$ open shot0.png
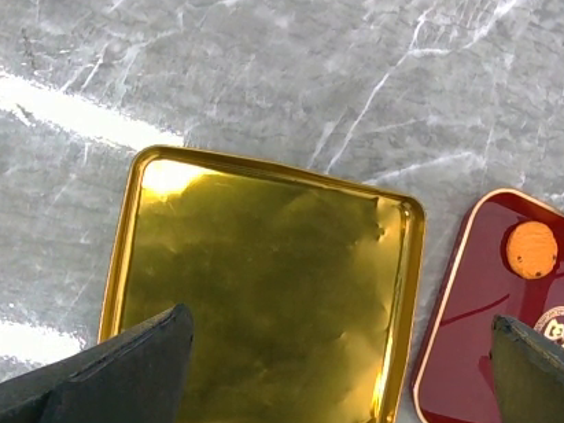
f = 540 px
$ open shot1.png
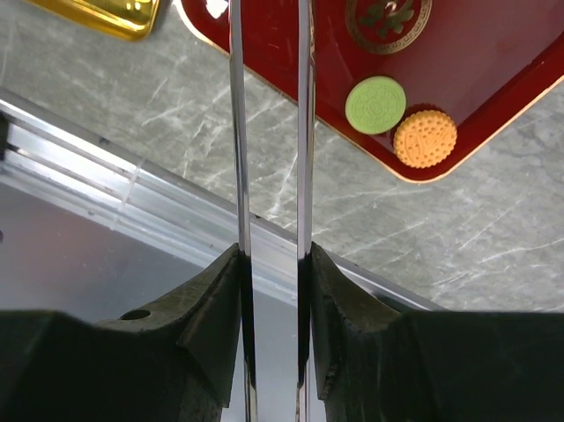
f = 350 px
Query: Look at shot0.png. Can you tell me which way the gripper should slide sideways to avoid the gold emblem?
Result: left
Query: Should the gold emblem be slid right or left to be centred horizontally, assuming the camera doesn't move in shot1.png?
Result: left
